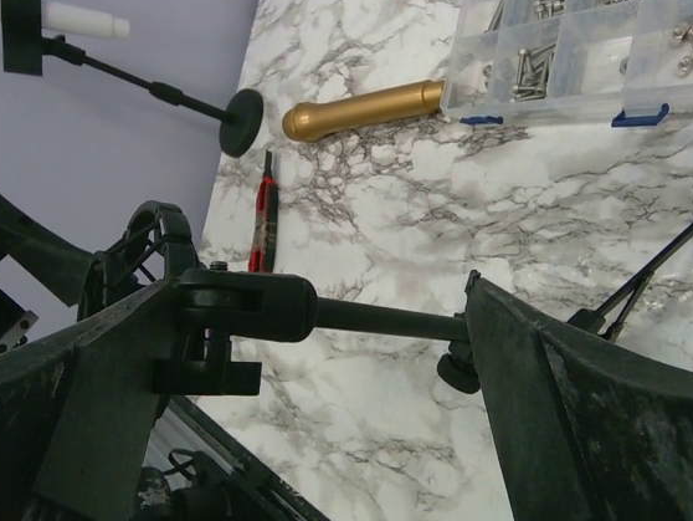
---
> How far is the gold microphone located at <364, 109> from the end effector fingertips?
387 mm
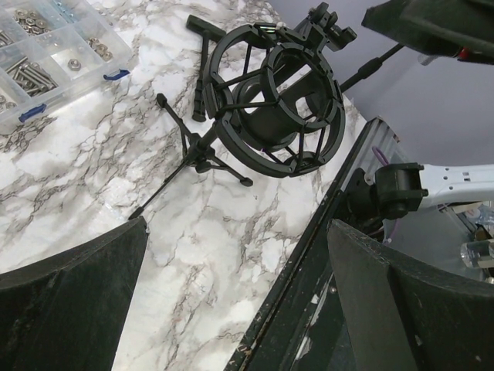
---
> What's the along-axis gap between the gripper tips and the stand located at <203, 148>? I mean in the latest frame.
208 mm
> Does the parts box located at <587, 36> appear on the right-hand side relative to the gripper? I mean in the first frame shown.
yes
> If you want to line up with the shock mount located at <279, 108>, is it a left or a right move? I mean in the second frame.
right
